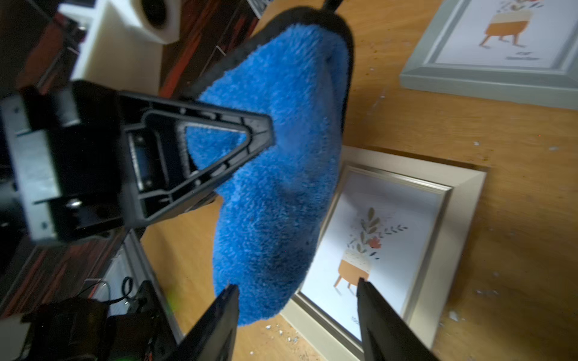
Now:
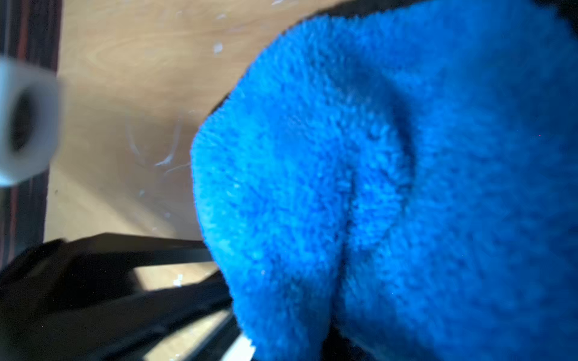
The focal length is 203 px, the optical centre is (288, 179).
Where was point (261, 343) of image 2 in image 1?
moved
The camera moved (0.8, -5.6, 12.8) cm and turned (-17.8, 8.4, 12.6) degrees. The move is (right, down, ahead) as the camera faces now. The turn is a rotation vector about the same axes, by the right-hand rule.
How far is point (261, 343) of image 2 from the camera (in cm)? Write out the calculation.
Same point in image 1: it moved, so can't triangulate
Estimated depth ≈ 5.7 cm
